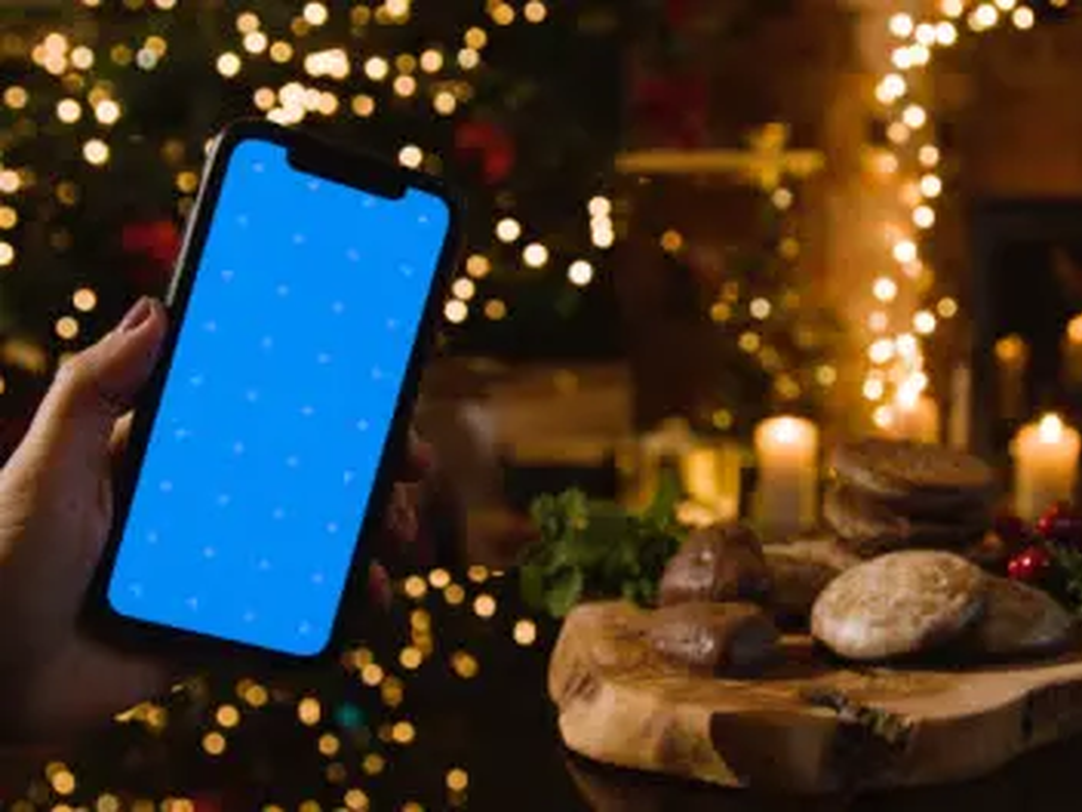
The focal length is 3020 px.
In the real world, the longest dimension of the round cookie @ (x=899, y=607) is about 0.3 feet.
From where the picture was taken, the candle @ (x=785, y=475) is about 6.1 feet away.
